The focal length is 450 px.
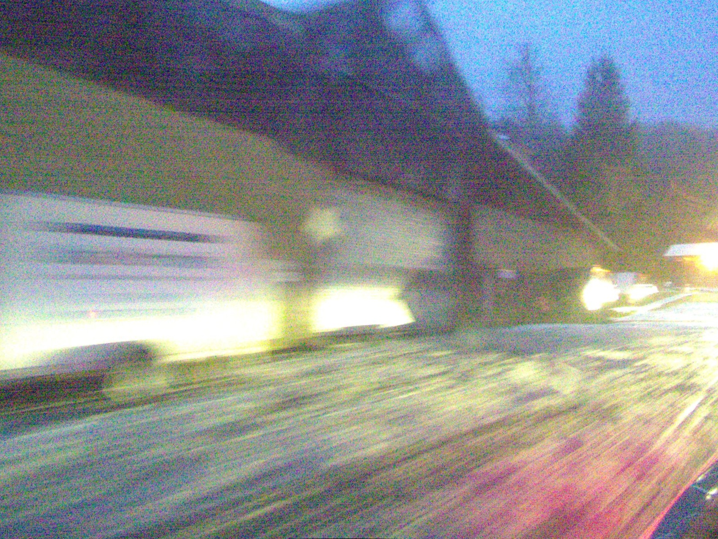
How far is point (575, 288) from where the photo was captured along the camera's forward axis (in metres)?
16.2

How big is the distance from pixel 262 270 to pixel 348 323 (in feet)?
10.8

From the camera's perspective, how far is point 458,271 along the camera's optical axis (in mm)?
15281

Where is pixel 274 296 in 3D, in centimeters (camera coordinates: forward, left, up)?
(924, 176, -54)

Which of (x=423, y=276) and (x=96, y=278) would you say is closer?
(x=96, y=278)

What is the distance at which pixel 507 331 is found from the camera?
12.5 meters

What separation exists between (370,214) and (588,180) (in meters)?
24.2

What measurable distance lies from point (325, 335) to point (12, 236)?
775 centimetres

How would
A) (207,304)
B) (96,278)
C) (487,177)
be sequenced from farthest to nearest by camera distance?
(487,177) > (207,304) > (96,278)

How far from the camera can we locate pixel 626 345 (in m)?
9.23

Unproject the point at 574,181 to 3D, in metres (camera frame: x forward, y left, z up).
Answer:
(31.26, -14.95, 5.87)

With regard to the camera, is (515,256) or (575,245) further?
(575,245)

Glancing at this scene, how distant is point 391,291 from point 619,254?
60.7 ft

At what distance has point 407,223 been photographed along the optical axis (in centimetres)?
1330

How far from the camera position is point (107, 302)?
512 centimetres

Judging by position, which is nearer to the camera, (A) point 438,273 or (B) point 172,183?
(B) point 172,183

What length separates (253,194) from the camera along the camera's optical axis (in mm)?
8877

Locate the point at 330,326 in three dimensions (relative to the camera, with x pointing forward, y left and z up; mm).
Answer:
(10968, 717, -1357)

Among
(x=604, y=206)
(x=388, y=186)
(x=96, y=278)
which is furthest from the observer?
(x=604, y=206)

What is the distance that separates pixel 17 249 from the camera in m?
4.55

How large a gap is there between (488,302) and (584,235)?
945 centimetres

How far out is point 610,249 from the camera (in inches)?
959

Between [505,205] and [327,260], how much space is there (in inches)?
334
